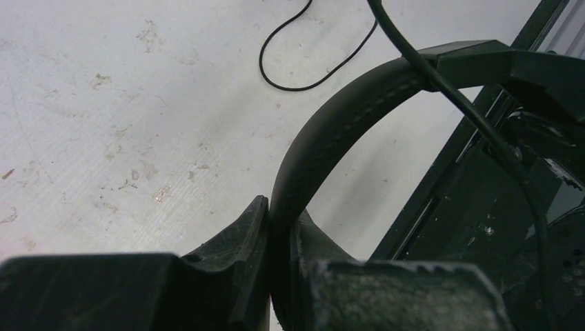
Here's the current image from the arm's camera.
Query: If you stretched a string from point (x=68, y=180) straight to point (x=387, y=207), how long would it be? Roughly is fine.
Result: 14 inches.
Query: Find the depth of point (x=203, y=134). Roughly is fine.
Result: 13 inches.
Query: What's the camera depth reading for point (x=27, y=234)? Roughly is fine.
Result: 11 inches.
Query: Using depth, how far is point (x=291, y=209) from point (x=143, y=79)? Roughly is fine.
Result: 11 inches.
